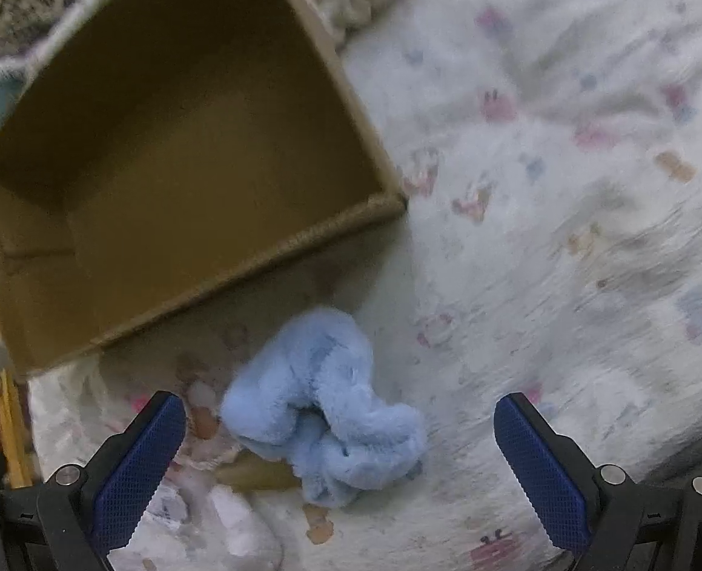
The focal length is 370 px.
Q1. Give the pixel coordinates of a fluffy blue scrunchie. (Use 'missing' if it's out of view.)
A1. column 326, row 409

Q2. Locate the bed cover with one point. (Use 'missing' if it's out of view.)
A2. column 616, row 173

